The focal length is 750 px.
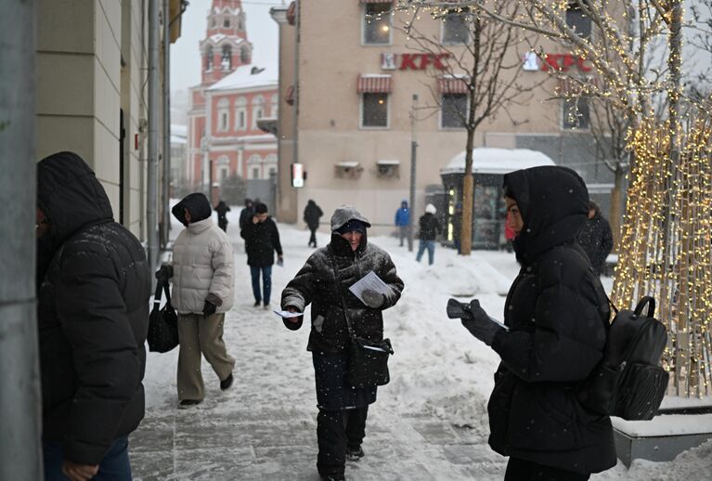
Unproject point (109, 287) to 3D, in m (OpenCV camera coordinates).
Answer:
(-0.89, 0.17, 2.71)

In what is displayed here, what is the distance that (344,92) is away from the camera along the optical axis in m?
33.3

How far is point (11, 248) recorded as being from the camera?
1912 mm

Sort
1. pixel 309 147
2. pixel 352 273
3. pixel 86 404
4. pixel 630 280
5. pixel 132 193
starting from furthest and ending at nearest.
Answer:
pixel 309 147 → pixel 132 193 → pixel 630 280 → pixel 352 273 → pixel 86 404

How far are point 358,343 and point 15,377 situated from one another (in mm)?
3239

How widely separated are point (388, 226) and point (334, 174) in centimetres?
337

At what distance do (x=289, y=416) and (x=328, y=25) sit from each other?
2860cm

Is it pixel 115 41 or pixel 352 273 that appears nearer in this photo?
pixel 352 273

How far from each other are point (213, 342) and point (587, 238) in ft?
15.4

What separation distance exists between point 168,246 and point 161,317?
59.2ft

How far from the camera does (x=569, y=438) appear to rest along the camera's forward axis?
3.03 meters

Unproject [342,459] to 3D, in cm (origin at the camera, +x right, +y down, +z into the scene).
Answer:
(-9, 146, 501)

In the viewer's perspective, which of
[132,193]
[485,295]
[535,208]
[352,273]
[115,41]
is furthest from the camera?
[485,295]

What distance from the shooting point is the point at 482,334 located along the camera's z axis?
10.7 ft

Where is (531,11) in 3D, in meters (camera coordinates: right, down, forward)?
(1.70, -2.21, 7.28)

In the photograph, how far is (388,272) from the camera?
5352 mm

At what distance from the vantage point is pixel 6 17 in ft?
6.12

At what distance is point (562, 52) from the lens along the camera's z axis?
106 ft

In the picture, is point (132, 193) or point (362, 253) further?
point (132, 193)

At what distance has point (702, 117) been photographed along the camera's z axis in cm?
586

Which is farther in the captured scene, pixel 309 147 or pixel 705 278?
pixel 309 147

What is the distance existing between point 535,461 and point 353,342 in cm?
210

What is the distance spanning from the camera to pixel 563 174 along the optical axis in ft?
10.5
